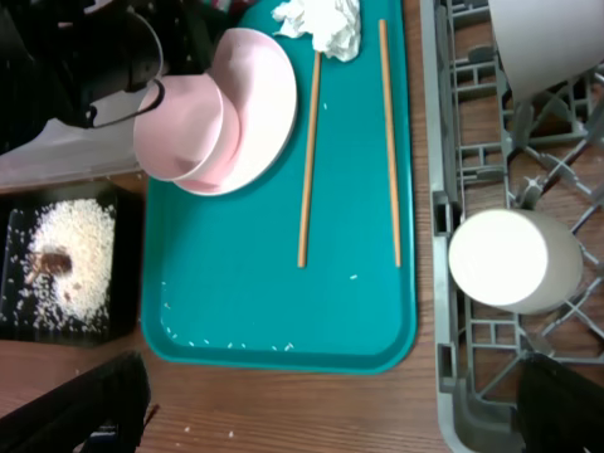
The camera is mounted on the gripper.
### Turned a quarter turn clockwise, would the tissue sit above the white cup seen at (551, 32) in the picture?
Yes.

### Is the x-value of the white cup larger than that of the tissue in the image?
Yes.

### With equal real widths, which would appear wider in the image: the tissue or the white cup?
The white cup.

